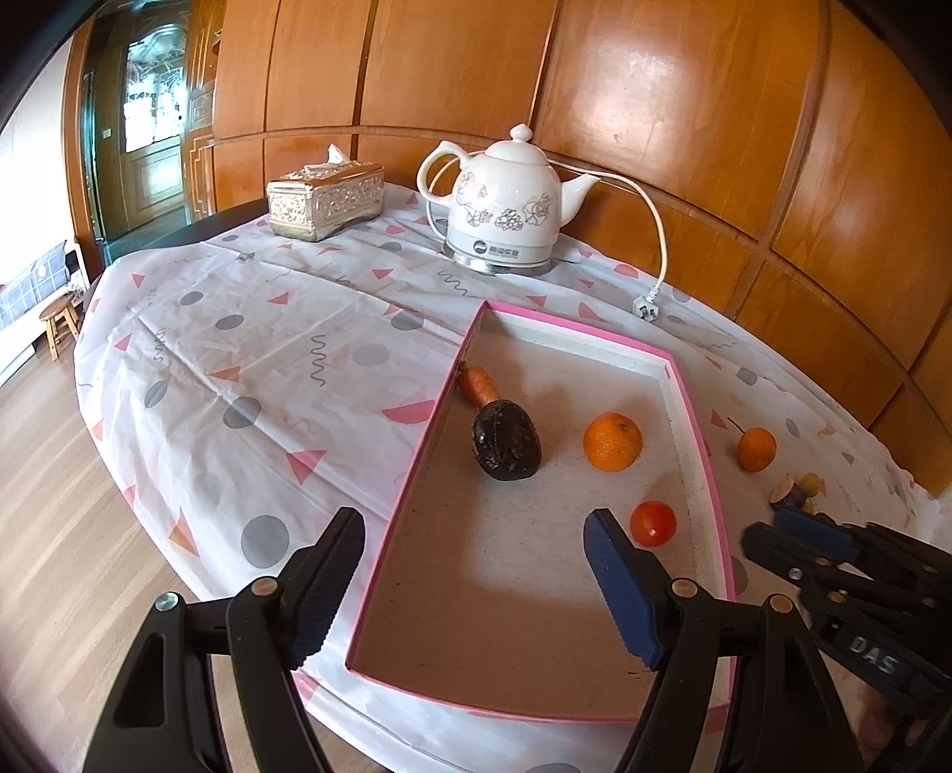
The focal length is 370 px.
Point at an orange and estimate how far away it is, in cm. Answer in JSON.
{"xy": [613, 444], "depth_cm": 21.2}
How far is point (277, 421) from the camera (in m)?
0.22
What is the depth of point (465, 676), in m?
0.14
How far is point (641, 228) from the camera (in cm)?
44.8
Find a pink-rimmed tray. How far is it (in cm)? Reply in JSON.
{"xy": [484, 610], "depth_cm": 15.9}
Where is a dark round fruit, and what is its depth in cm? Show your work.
Location: (507, 449)
Opposite edges: (494, 401), (515, 479)
Span in pixels = √((515 - 494)² + (479 - 401)²) = 81 px
Actual span ≈ 4.6 cm
Distance from the camera = focal length · actual span / span in pixels = 370 · 4.6 / 81 = 21.0 cm
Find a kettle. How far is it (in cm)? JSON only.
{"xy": [510, 205], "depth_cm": 37.5}
